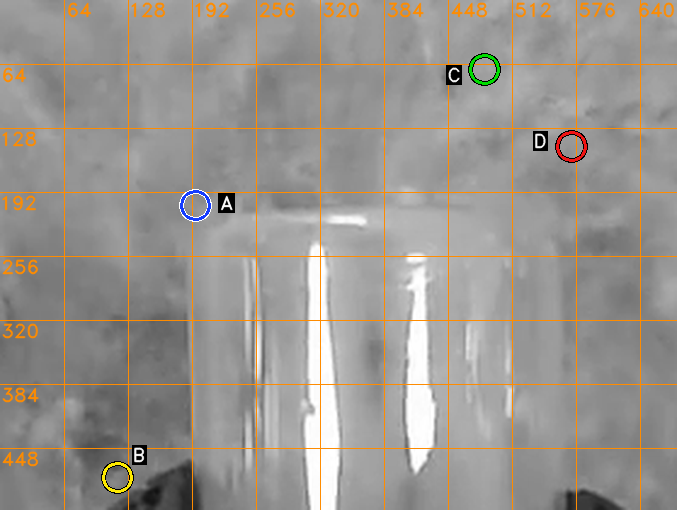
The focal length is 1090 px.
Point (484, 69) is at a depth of 16 cm.
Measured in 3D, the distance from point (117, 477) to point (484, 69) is 8 cm.
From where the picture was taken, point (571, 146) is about 16 cm away.
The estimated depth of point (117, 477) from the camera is 16 cm.
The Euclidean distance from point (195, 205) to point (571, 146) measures 6 cm.
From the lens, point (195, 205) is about 16 cm away.
